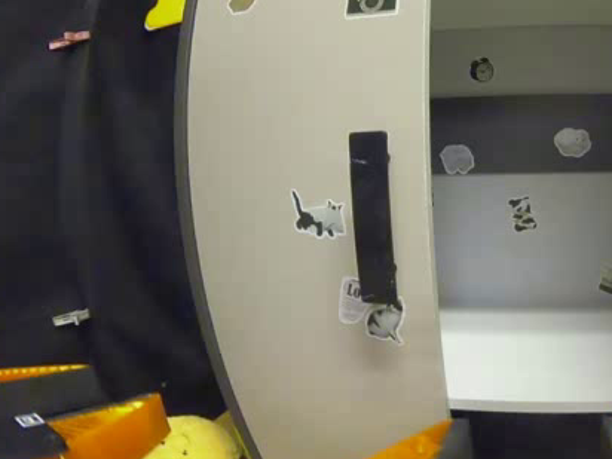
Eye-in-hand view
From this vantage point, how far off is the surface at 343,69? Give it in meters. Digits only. 0.348
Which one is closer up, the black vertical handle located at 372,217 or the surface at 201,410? black vertical handle located at 372,217
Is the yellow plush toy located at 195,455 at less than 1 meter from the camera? yes
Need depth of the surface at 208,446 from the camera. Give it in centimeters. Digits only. 67.6
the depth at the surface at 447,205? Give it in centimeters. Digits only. 62.6
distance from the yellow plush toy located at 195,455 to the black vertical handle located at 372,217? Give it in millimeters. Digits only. 557
